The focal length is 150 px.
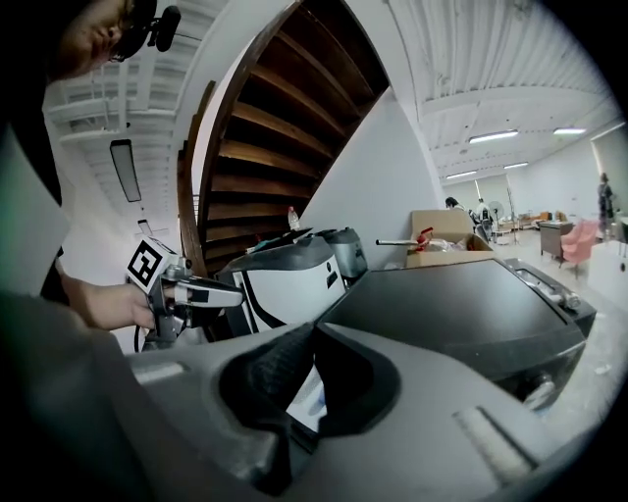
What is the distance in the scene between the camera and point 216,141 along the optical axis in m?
0.73

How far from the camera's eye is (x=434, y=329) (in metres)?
0.23

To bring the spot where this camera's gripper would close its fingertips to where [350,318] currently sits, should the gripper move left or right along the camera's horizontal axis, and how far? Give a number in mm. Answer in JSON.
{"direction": "right", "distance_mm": 109}

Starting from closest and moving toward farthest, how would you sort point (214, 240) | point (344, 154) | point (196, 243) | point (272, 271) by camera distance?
1. point (272, 271)
2. point (196, 243)
3. point (214, 240)
4. point (344, 154)

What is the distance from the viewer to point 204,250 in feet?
4.41

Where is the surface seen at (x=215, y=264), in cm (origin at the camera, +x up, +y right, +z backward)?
(-17.6, -122.4, -164.5)

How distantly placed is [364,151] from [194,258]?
2089 millimetres

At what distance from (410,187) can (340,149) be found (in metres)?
0.89

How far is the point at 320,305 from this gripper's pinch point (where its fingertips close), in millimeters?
559

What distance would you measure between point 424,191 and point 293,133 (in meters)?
1.35

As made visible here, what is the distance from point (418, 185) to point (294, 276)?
1516 millimetres

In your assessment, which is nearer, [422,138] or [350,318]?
[350,318]

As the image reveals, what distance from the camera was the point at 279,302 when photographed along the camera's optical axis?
1.935ft

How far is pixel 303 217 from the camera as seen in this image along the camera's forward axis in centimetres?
204.5

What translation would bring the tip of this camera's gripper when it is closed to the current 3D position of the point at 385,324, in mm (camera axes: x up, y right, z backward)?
(-124, 178, -205)

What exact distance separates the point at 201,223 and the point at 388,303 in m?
1.48

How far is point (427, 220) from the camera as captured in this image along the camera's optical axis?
1.19 meters

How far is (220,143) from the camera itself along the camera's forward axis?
74.5cm

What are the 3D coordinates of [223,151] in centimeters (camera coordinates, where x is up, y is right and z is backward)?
(68.9, -62.9, -82.3)

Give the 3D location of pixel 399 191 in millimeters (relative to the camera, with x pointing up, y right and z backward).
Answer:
(609, 897, -1352)

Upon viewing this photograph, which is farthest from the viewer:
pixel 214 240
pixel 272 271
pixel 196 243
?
pixel 214 240

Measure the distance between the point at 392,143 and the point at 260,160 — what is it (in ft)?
4.39

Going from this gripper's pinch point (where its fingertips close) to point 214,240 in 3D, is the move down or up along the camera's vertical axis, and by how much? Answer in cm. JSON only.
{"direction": "up", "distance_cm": 15.1}

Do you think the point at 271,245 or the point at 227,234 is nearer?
the point at 271,245

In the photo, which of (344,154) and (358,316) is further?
(344,154)

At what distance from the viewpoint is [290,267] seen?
0.59m

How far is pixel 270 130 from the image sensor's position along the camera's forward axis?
91.3 centimetres
